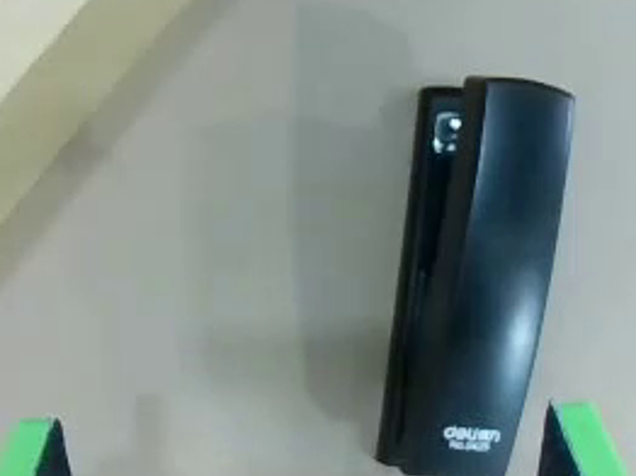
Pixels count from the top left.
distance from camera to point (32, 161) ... 0.234 metres
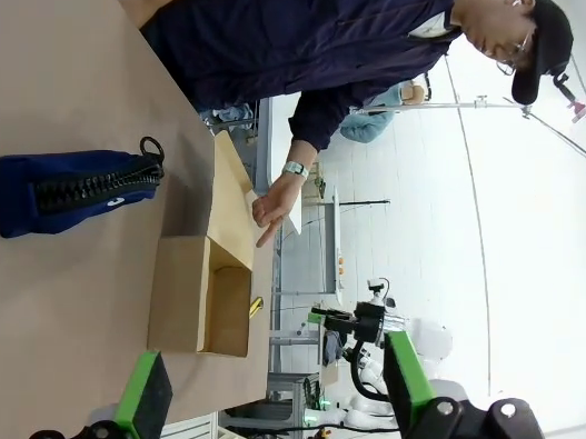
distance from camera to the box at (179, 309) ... 0.577 metres
